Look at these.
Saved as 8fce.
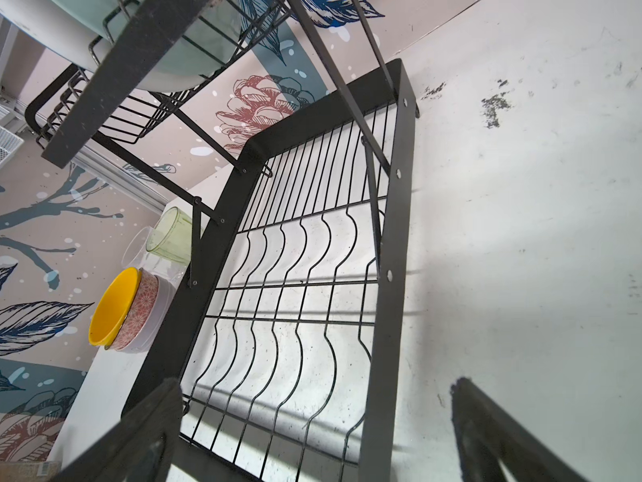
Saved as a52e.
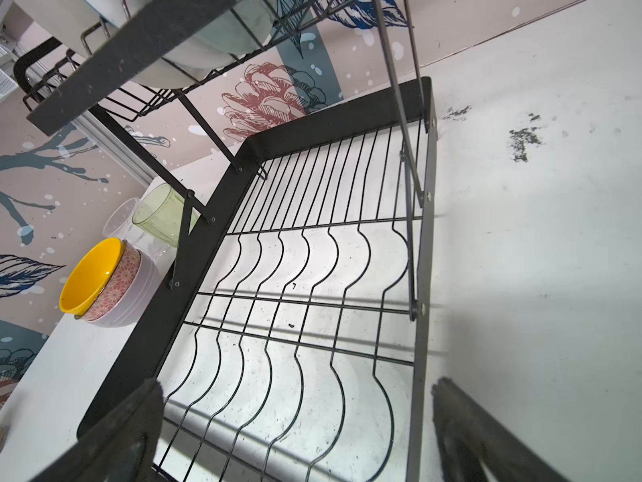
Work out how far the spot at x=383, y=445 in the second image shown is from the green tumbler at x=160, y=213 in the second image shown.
Looks like 15.3 in.
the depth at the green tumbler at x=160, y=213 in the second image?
The green tumbler at x=160, y=213 in the second image sits about 15.4 in away.
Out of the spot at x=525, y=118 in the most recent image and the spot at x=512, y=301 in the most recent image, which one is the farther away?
The spot at x=525, y=118 in the most recent image.
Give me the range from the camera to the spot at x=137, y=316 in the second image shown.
Roughly 14.7 in from the viewpoint.
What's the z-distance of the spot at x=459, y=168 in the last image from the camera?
Roughly 12.1 in.
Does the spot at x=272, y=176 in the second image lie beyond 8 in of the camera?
yes
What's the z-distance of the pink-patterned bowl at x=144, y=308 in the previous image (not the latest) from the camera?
15.1 in or so.
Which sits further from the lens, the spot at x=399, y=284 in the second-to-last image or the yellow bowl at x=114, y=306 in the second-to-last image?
Farther: the yellow bowl at x=114, y=306 in the second-to-last image
